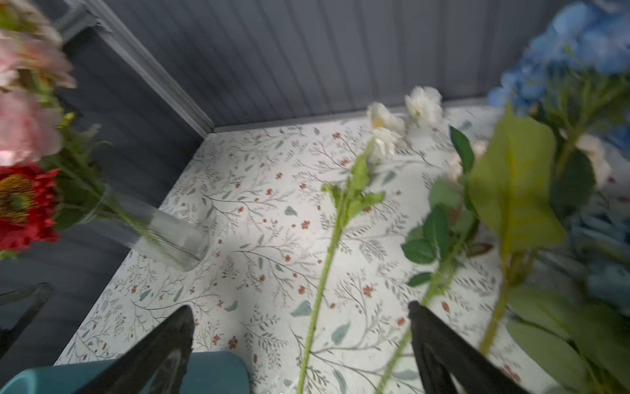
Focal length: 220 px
| the white-headed stem located at (x=327, y=259) lateral side vs the fingertips | right |
| jaw tips to the white-headed stem located at (x=327, y=259) forward along the gripper's axis | 7.3 inches |
